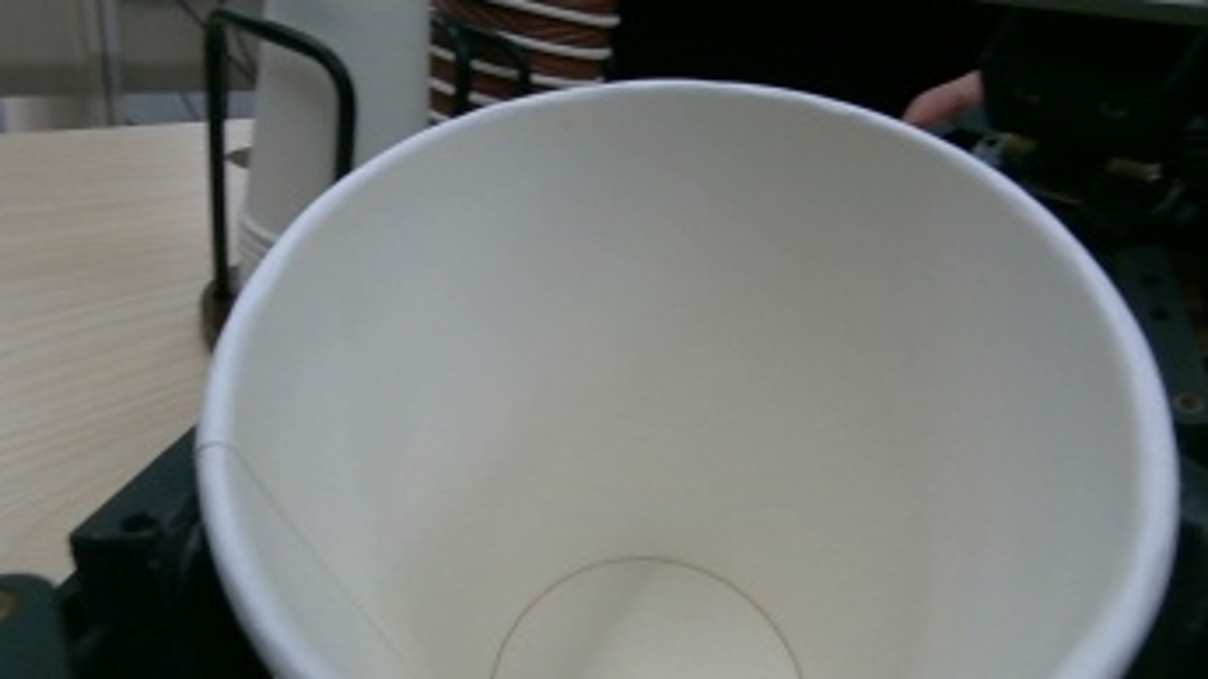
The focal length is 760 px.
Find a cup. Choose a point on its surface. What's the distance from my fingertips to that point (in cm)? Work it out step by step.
Where the fingertips would meet: pixel (642, 404), depth ~ 11.4 cm
Cup: pixel (674, 425), depth ~ 13.7 cm
Ahead = object depth - fingertip depth = 13.7 - 11.4 = 2.3 cm
Right of the fingertips ~ 0.8 cm
Down from the fingertips ~ 0.5 cm
Total distance = sqrt(ahead**2 + right**2 + down**2) = sqrt(2.3**2 + 0.8**2 + 0.5**2) = 2.5 cm
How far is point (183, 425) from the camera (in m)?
0.27
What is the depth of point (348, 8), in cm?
24.3
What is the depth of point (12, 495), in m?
0.22
